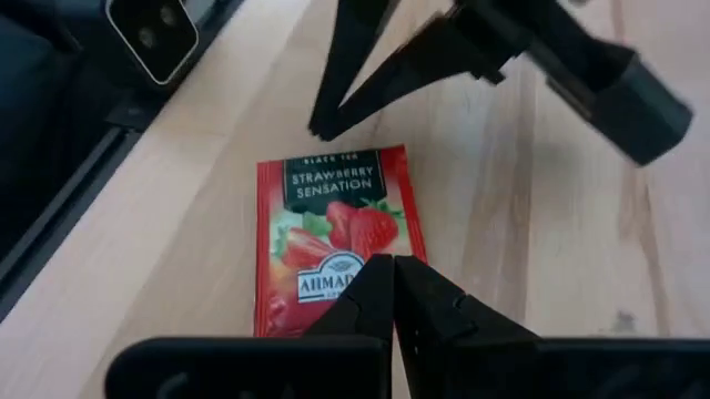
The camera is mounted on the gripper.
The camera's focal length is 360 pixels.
**How big is the depth gap between point 655,39 and point 48,275, in m?**
0.057

**How big is the depth gap between point 650,288 and point 159,379, in m?**
0.093

**How big is the depth gap between point 204,142 and point 679,253, in m?**
0.039

**what is distance of point 336,83 to the camera
Give it in m.**
0.136

**Kindly provide the distance between point 336,83 and point 655,39. Give it in m.**
0.190

